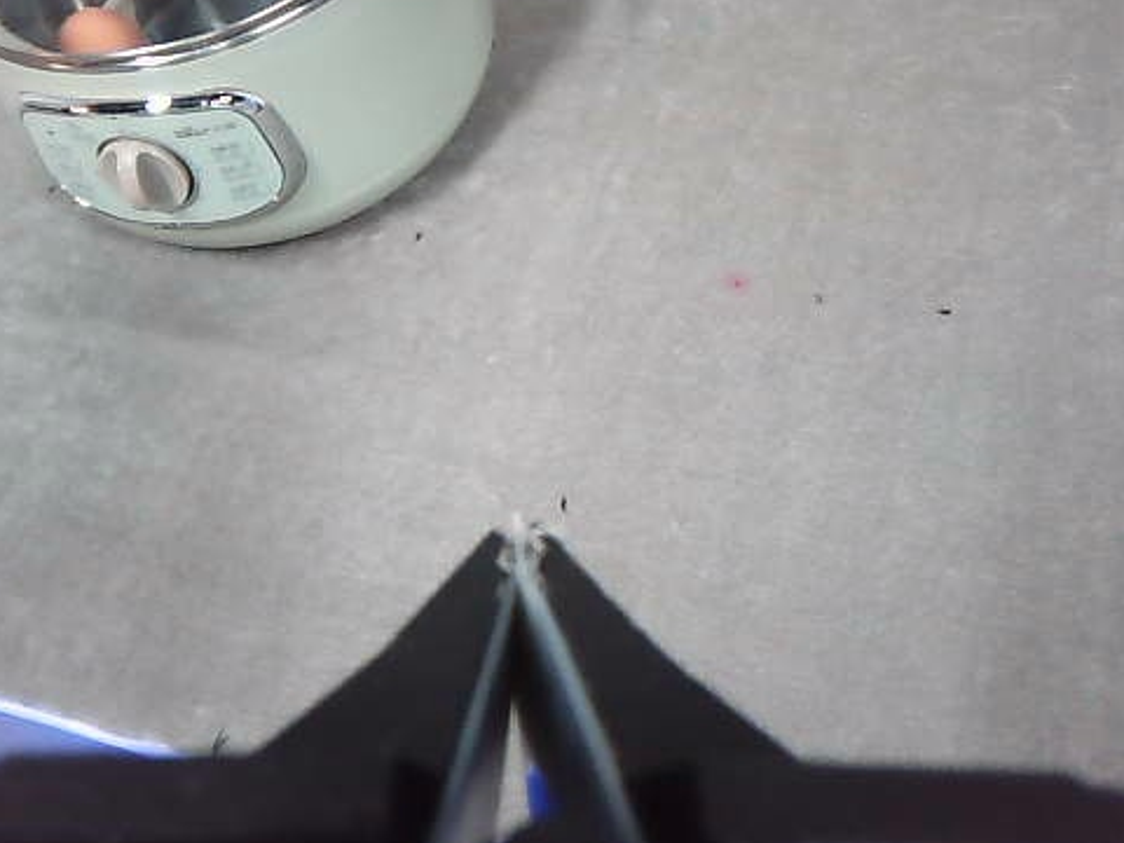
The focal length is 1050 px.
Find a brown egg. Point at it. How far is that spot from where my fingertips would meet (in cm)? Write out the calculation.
Where the fingertips would meet: at (528, 554), depth ≈ 13.4 cm
Brown egg: at (92, 31), depth ≈ 50.9 cm
Ahead = object depth − fingertip depth = 50.9 − 13.4 = 37.5 cm
Right of the fingertips ≈ -20.9 cm
Down from the fingertips ≈ -17.9 cm
Straight-line distance = √(ahead² + right² + down²) = √(37.5² + (-20.9)² + (-17.9)²) = 46.5 cm
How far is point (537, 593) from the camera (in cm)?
11.0
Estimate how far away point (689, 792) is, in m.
0.061
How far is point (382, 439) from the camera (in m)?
0.465
